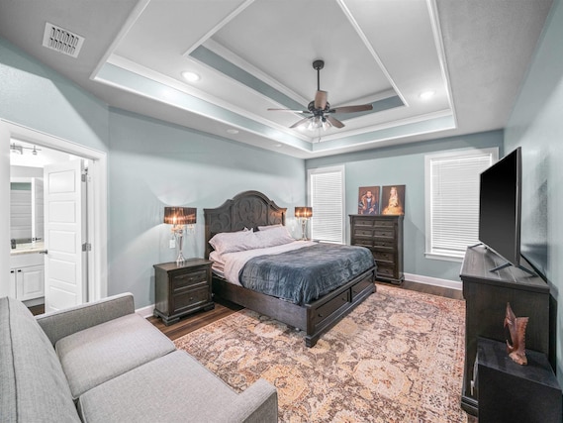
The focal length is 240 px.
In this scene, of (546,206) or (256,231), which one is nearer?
(546,206)

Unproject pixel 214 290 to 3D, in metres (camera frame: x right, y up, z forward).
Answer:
(-1.00, -1.19, 3.76)

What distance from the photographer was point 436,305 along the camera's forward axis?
3388 mm

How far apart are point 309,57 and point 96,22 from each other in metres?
1.93

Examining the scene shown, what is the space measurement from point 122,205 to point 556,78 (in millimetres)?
4212

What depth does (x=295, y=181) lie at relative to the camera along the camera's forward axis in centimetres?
605

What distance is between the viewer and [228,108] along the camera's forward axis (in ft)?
12.2

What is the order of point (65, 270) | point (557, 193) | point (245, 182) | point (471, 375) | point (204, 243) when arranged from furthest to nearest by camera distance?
point (245, 182) > point (204, 243) > point (65, 270) > point (471, 375) > point (557, 193)

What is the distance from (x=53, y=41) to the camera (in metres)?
1.94

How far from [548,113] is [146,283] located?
4401mm

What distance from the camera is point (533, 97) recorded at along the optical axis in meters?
1.94

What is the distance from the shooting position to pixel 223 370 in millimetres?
2197

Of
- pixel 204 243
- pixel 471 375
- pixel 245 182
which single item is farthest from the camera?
pixel 245 182

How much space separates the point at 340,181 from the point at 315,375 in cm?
428

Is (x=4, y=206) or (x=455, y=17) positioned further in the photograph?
(x=4, y=206)

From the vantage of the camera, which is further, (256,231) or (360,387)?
(256,231)

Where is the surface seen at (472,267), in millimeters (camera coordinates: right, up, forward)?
(1544, -454, 1891)

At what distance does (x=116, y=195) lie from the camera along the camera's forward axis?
317 centimetres

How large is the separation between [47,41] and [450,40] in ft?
9.99

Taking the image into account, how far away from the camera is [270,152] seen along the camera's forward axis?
17.6 ft

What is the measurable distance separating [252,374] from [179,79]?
333 centimetres

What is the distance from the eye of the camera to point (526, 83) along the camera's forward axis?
2.12 m

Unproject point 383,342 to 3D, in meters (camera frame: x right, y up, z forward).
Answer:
(1.09, -1.38, 2.53)
